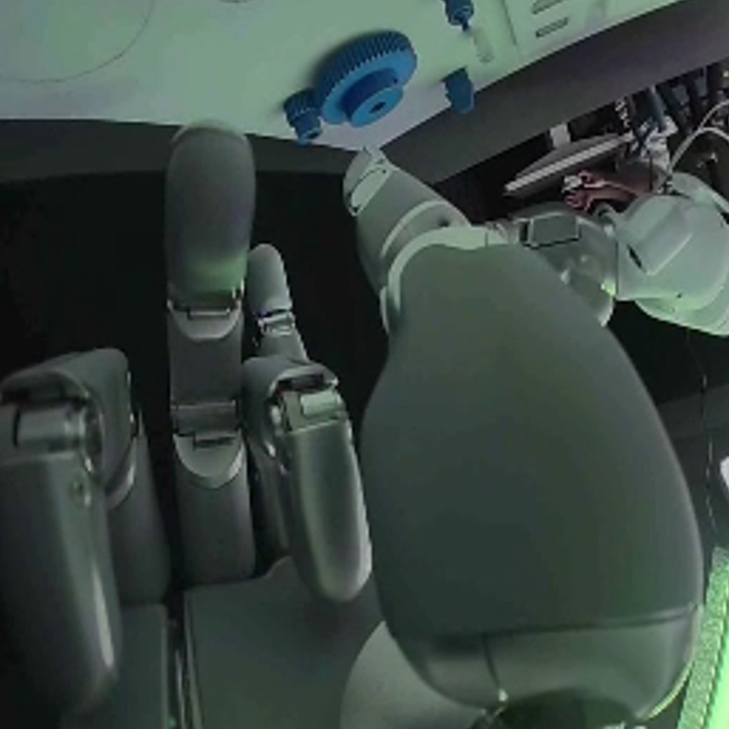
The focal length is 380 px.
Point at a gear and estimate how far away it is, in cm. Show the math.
Pixel: (364, 80)
Edge pixels: (319, 103), (416, 55)
Size in the image = √((416 − 319)² + (103 − 55)²) = 108 px
True size ≈ 5.8 cm
Distance from the camera = focal length × true size / size in the image = 380 × 5.8 / 108 = 20.4 cm
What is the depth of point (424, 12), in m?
0.177
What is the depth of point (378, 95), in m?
0.200
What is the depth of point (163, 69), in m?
0.135
